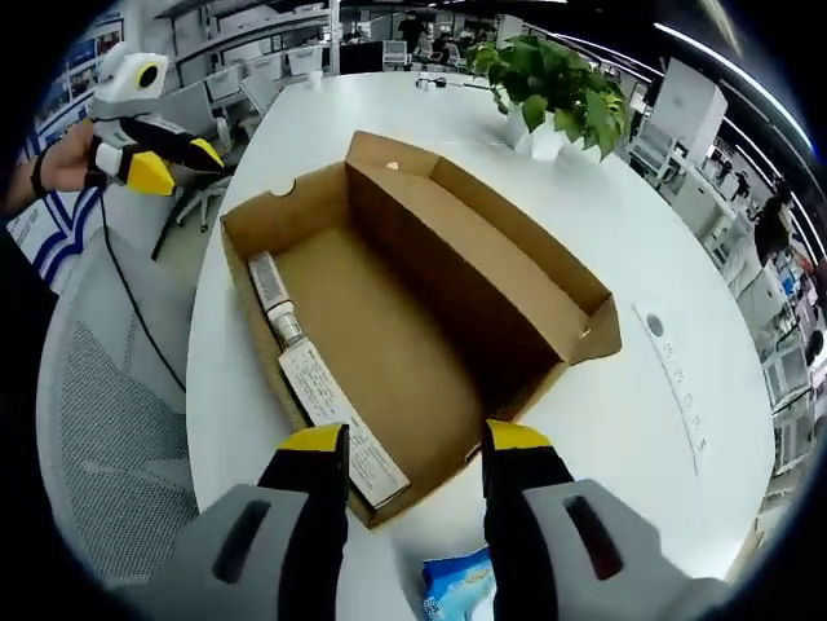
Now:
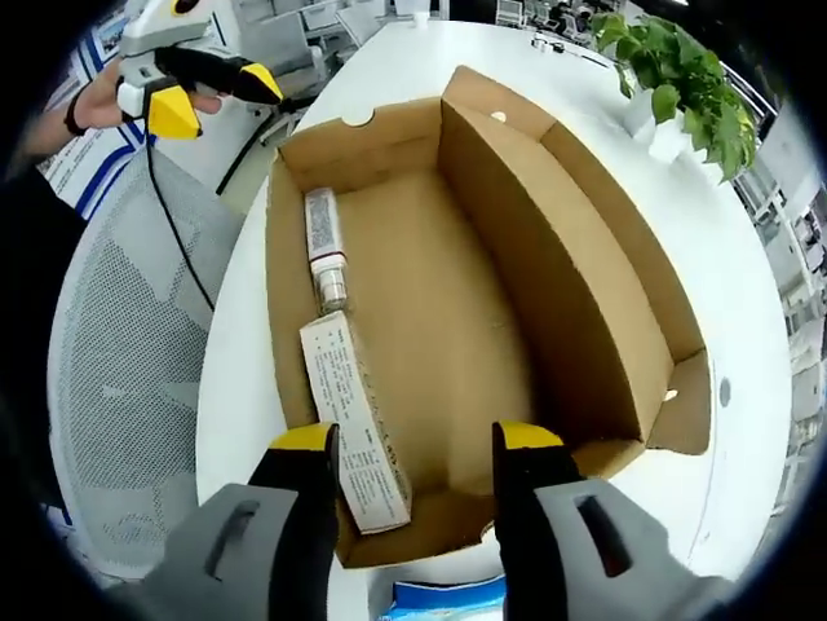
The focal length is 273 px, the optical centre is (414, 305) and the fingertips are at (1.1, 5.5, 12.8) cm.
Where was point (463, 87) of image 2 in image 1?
[361, 149]
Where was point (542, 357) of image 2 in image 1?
[469, 345]
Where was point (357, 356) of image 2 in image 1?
[327, 366]
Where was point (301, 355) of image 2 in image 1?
[283, 377]
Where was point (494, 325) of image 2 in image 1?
[423, 330]
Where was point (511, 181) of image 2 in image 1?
[410, 218]
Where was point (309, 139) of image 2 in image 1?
[246, 211]
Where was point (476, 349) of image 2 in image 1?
[415, 352]
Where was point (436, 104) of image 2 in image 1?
[341, 167]
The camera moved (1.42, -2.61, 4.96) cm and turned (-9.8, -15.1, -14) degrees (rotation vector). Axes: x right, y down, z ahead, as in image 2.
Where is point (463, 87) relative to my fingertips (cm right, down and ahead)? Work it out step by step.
Match in image 1: (361, 149)
Lens distortion: too large to triangulate
Depth ≈ 18.5 cm
Right of the camera ≈ 4.4 cm
Down from the camera ≈ -19.7 cm
Offset = (right, down, depth) − fingertips = (4.4, -19.7, 18.5) − (1.1, 5.5, 12.8) = (3.3, -25.2, 5.7) cm
Between the fingers? no
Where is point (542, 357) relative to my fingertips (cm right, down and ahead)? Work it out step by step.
Match in image 1: (469, 345)
Lens distortion: too large to triangulate
Depth ≈ 17.7 cm
Right of the camera ≈ 9.1 cm
Down from the camera ≈ 3.7 cm
Offset = (right, down, depth) − fingertips = (9.1, 3.7, 17.7) − (1.1, 5.5, 12.8) = (8.0, -1.8, 4.9) cm
Between the fingers? no
